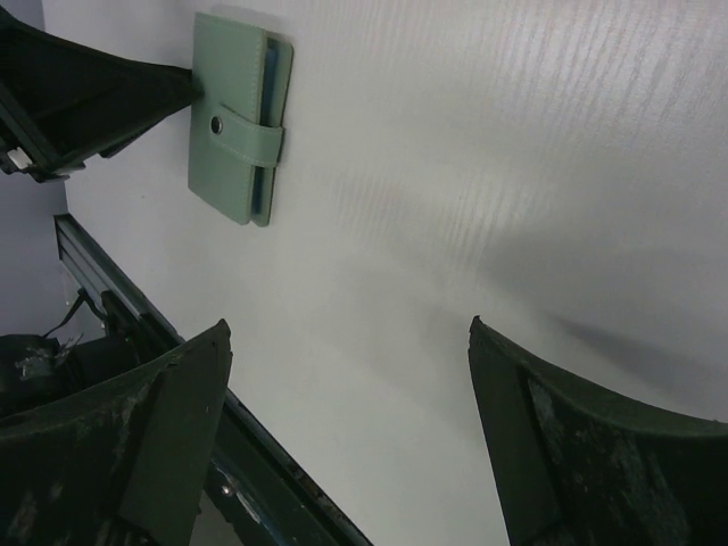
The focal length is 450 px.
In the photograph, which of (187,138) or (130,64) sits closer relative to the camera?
(130,64)

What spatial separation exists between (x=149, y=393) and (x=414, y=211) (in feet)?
0.436

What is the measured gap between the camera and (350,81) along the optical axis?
0.204m

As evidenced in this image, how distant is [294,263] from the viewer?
26.4cm

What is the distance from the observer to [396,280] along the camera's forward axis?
211 millimetres

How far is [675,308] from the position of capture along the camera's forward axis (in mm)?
135

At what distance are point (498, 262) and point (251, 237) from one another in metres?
0.172

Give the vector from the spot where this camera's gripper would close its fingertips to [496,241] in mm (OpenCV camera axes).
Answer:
(56, -33, 23)

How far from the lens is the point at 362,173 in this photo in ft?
0.694

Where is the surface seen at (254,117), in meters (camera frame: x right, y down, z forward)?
(-0.059, -0.082, 0.232)

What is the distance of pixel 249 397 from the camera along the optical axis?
0.341 m

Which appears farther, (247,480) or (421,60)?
(247,480)

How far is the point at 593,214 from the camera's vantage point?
0.478ft

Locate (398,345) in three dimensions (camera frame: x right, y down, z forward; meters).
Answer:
(0.016, 0.034, 0.220)

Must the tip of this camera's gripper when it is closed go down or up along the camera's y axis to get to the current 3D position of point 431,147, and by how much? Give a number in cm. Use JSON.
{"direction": "up", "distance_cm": 7.2}

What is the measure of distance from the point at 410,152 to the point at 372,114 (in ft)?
0.089

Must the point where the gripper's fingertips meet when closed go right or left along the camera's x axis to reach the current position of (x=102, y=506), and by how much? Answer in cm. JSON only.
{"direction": "left", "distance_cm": 4.0}

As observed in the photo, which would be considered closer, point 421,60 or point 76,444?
point 76,444

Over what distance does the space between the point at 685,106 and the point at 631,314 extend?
0.063m

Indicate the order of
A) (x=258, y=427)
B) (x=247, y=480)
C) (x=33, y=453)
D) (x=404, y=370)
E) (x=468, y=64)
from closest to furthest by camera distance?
1. (x=33, y=453)
2. (x=468, y=64)
3. (x=404, y=370)
4. (x=258, y=427)
5. (x=247, y=480)

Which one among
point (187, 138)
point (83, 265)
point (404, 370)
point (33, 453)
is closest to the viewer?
point (33, 453)

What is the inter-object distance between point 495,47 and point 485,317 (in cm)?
10.1

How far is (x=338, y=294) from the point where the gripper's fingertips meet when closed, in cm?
9.4

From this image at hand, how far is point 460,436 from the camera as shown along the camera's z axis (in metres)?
0.205

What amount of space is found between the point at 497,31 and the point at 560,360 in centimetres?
11.9

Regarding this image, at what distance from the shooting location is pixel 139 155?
38.6 centimetres

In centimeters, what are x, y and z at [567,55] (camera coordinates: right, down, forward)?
(6.4, -7.0, 14.1)
